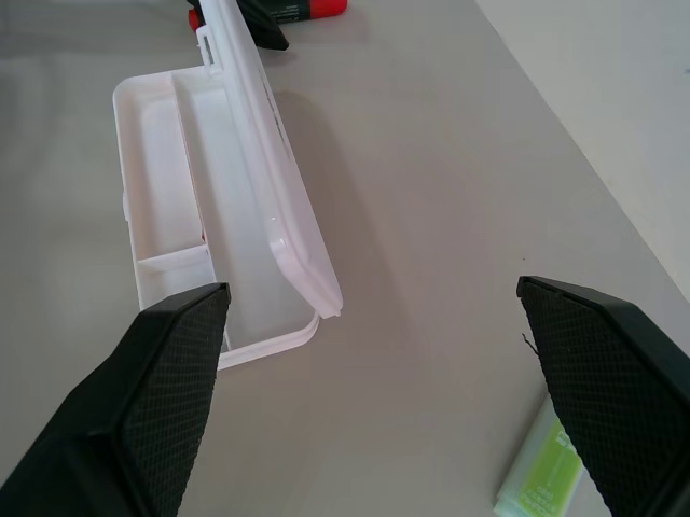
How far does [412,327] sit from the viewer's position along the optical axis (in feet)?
0.701

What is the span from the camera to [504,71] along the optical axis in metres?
0.311

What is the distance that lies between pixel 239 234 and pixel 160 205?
5.1cm

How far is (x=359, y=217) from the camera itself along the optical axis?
0.808 ft

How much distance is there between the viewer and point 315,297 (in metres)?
0.153

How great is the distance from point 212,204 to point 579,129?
24.7 centimetres

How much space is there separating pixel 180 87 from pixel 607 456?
297 millimetres

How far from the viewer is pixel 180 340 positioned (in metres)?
0.073

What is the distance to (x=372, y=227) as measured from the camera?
24.3cm

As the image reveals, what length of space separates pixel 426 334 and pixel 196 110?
0.201 m

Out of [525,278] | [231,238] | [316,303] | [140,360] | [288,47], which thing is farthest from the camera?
[288,47]

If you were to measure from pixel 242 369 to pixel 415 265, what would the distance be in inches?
4.13

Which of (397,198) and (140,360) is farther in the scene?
(397,198)

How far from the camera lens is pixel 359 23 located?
12.89 inches

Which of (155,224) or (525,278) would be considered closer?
(525,278)

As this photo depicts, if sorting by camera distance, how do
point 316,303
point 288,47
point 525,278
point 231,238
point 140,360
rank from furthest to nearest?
point 288,47 → point 231,238 → point 316,303 → point 525,278 → point 140,360

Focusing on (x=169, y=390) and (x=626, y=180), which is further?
(x=626, y=180)

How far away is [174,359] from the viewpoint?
0.070 meters

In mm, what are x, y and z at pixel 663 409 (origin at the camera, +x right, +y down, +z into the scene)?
(46, 21, 59)

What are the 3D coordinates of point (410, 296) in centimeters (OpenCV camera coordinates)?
(3.7, 2.0, 22.3)

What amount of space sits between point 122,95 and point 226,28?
132 millimetres

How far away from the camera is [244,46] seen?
0.553ft

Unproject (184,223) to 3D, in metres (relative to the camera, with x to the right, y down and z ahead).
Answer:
(-0.087, -0.019, 0.238)
